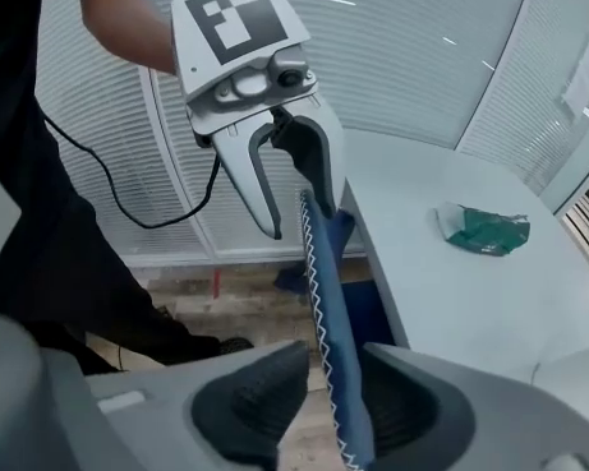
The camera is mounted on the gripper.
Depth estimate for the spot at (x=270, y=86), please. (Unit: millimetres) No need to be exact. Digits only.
128
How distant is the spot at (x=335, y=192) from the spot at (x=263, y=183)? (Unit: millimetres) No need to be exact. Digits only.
65
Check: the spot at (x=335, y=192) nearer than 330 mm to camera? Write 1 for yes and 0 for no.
1
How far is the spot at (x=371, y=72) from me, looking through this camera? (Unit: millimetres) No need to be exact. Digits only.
453
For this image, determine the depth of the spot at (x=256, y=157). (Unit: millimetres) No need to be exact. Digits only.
151
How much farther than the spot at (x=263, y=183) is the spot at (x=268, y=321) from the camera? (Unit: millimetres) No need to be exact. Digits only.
784
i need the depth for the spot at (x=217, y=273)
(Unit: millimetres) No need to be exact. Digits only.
1109
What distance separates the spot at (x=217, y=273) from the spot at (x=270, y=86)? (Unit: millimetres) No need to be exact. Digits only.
1119
